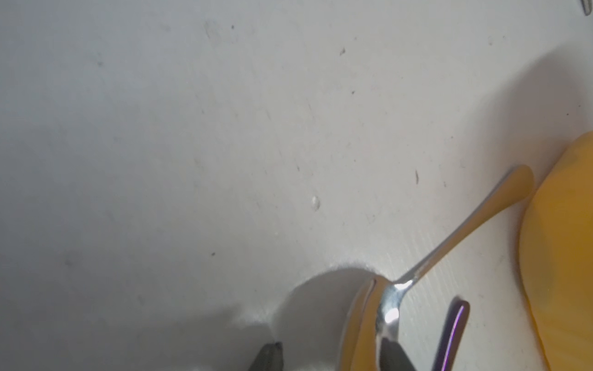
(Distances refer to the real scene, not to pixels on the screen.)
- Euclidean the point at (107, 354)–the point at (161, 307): 1.6 centimeters
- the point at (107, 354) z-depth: 8.6 centimeters
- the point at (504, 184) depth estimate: 16.9 centimeters
